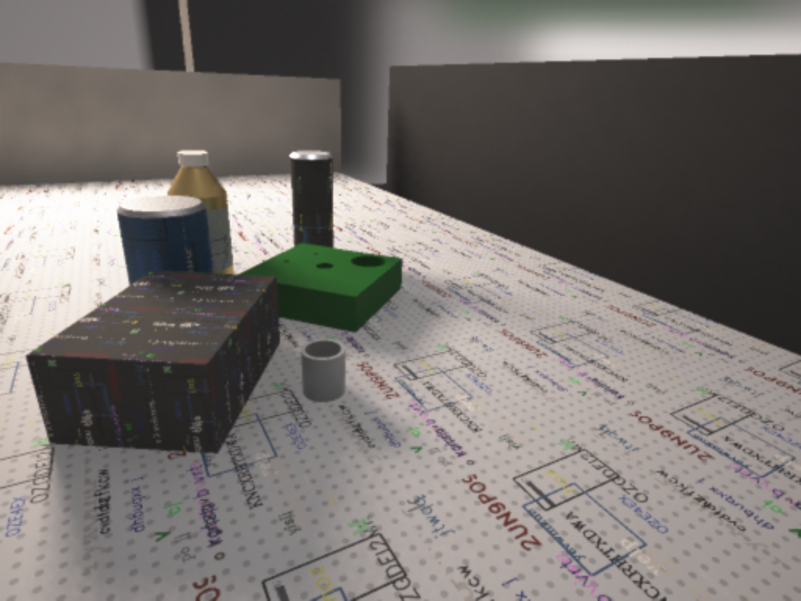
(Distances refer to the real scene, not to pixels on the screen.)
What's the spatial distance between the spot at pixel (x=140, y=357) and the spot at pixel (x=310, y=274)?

23 centimeters

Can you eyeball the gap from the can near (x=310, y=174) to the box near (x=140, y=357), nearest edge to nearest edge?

23 centimeters

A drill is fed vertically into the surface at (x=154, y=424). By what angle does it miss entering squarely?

90°

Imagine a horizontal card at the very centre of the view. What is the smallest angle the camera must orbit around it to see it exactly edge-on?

23°

